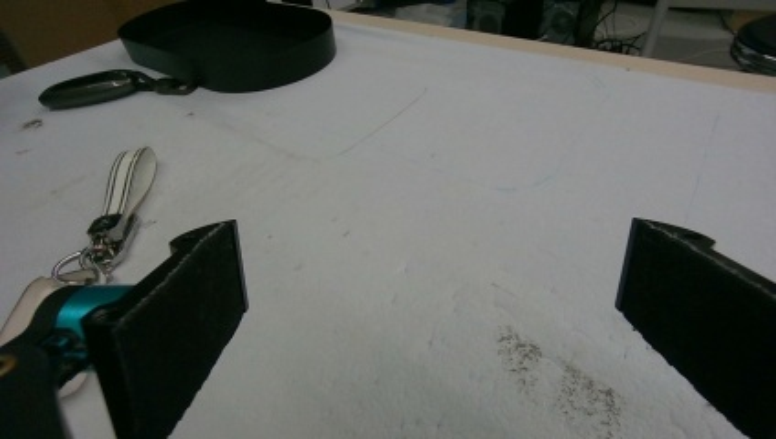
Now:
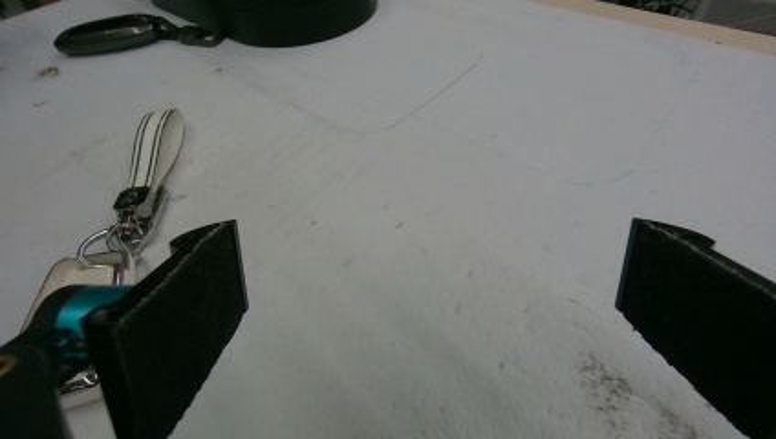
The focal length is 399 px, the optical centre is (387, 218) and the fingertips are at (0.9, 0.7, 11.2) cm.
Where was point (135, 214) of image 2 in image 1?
[107, 237]
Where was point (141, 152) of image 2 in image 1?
[115, 185]
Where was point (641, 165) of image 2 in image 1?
[559, 171]
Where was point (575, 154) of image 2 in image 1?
[503, 166]
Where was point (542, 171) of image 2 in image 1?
[473, 181]
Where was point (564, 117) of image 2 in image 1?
[494, 136]
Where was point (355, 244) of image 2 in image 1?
[307, 251]
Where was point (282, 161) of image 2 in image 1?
[245, 187]
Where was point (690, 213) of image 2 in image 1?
[600, 207]
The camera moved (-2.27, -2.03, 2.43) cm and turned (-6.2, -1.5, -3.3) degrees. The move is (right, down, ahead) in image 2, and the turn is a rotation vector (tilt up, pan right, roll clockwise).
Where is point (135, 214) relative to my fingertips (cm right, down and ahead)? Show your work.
In image 1: (107, 237)
Lens distortion: small
Without the rotation = (107, 237) rotated by (6.2, 1.5, 3.3) degrees = (122, 178)
Parallax in y = 178 - 214 = -36 px
Pixels from centre = 178 - 218 = -40 px
Depth = (focal length × move down - pixels from centre × move ahead) / parallax = (399 × (-2.03) - (-40) × 2.43) / (-36) = (-809.97 - (-97.2)) / (-36) = -712.77 / (-36) = 19.8 cm
Right of the camera = (x - centre x) × depth / focal length = (135 - 387) × 19.8 / 399 = -12.5 cm
Down from the camera = (y - centre y) × depth / focal length = (214 - 218) × 19.8 / 399 = -0.2 cm
From the fingertips = (right, down, depth) - fingertips = (-12.5, -0.2, 19.8) - (0.9, 0.7, 11.2) = (-13.4, -0.9, 8.6) cm
Between the fingers? no
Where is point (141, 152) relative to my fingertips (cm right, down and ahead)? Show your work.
In image 1: (115, 185)
Lens distortion: small
Without the rotation = (115, 185) rotated by (6.2, 1.5, 3.3) degrees = (129, 127)
Parallax in y = 127 - 152 = -25 px
Pixels from centre = 127 - 218 = -91 px
Depth = (focal length × move down - pixels from centre × move ahead) / parallax = (399 × (-2.03) - (-91) × 2.43) / (-25) = (-809.97 - (-221.13)) / (-25) = -588.84 / (-25) = 23.6 cm
Right of the camera ≈ -14.7 cm
Down from the camera ≈ -4.0 cm
From the fingertips = (right, down, depth) - fingertips = (-14.7, -4.0, 23.6) - (0.9, 0.7, 11.2) = (-15.6, -4.7, 12.4) cm
Between the fingers? no
